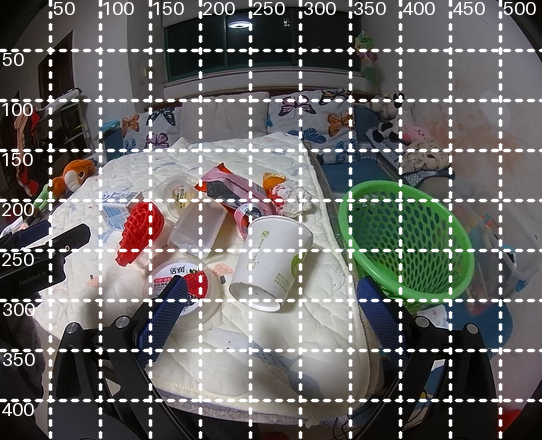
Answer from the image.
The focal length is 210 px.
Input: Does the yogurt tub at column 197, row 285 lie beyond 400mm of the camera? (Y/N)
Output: N.
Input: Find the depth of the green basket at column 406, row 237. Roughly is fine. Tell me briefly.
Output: About 410mm from the camera.
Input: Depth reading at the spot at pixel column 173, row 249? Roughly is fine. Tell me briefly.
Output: 265mm from the camera.
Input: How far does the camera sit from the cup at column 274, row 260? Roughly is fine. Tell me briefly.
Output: Somewhere near 183mm.
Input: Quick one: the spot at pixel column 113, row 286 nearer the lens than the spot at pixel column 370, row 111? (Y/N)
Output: Y.
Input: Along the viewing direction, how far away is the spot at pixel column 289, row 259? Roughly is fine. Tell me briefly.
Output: Looks like 190mm.
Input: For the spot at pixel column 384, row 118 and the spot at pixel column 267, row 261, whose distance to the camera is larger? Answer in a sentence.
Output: The farther one is the spot at pixel column 384, row 118.
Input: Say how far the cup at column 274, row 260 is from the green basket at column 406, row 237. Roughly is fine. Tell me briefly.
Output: Close to 381mm.
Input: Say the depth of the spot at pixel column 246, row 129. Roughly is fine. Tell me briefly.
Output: Estimated at 1147mm.
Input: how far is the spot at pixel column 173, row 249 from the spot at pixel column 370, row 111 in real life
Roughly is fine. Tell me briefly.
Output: Best guess: 1431mm.
